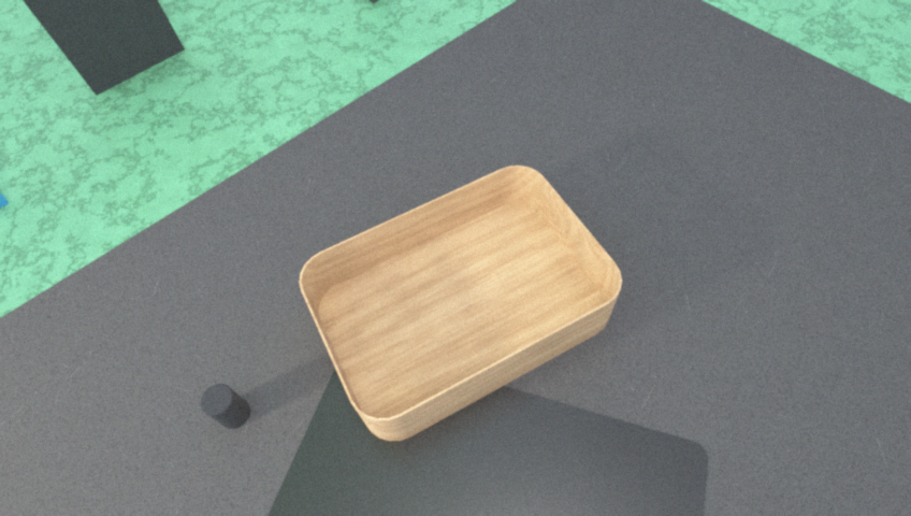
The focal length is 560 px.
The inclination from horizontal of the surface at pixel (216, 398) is 0 deg.
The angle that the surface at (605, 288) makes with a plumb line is 1 deg.
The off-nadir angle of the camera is 32 deg.
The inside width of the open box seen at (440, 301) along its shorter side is 16 centimetres.
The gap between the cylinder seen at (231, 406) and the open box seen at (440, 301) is 8 centimetres.
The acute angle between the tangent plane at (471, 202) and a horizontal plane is 90 deg.
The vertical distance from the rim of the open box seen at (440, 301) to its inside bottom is 6 centimetres.
